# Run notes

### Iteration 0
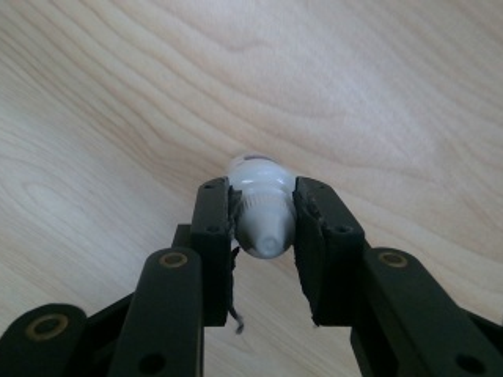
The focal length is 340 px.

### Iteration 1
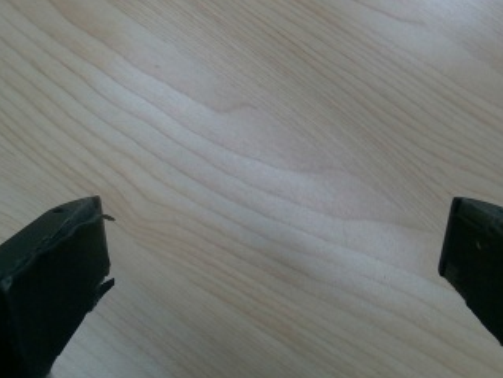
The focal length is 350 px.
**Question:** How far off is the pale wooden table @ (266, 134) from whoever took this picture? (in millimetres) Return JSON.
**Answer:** {"result_mm": 170}

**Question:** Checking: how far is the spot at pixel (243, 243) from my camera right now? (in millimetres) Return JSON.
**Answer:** {"result_mm": 162}

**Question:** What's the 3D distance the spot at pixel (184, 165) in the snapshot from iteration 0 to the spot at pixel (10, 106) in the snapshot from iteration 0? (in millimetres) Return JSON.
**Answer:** {"result_mm": 91}

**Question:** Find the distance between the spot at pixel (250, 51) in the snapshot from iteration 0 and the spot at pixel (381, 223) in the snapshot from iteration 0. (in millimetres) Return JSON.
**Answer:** {"result_mm": 110}

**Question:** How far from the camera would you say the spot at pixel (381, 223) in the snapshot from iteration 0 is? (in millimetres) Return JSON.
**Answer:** {"result_mm": 181}

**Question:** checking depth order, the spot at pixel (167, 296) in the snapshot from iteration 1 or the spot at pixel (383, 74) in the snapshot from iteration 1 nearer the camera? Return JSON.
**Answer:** {"result": "spot at pixel (167, 296) in the snapshot from iteration 1"}

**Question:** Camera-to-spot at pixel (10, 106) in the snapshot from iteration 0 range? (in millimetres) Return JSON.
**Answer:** {"result_mm": 162}

